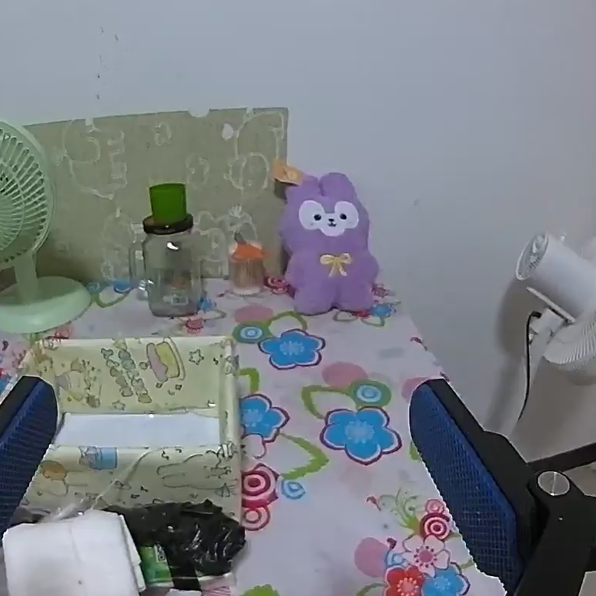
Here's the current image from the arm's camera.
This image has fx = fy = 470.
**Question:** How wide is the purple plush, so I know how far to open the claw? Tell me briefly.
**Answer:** The physical width of the purple plush comes out to 0.119 metres.

